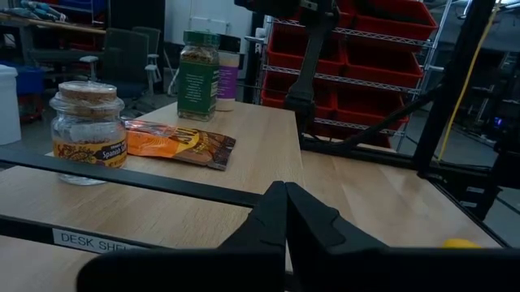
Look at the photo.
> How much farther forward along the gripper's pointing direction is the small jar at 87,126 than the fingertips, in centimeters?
Around 6.3 cm forward.
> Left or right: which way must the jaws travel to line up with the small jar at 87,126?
Easy: left.
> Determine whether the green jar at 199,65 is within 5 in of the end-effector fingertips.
no
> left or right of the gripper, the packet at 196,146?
Left, that's it.
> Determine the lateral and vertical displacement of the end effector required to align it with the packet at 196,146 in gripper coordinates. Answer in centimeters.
Shift 7.2 cm left and 2.7 cm down.
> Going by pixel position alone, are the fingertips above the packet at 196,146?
No.
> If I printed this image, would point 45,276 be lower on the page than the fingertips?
Yes.
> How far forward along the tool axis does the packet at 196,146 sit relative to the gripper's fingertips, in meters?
0.136 m.
